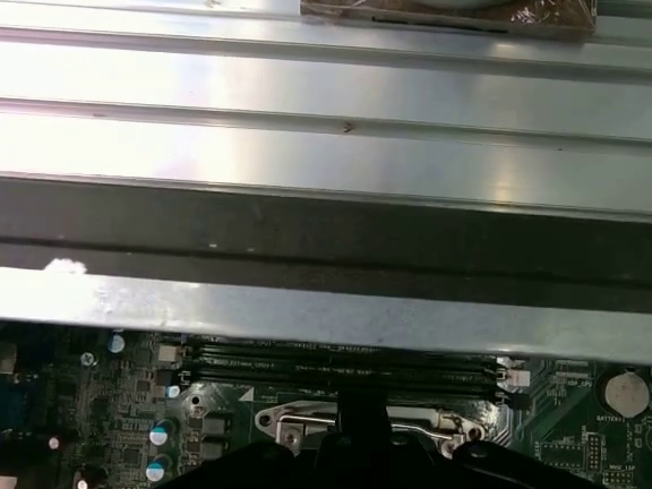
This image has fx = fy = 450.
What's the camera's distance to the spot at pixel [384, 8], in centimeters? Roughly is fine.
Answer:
I'd say 23 cm.
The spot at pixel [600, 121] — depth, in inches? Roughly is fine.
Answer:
I'd estimate 9 in.
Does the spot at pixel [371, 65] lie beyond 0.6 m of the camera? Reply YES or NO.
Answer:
NO
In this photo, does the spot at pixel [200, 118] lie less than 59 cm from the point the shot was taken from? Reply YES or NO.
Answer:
YES
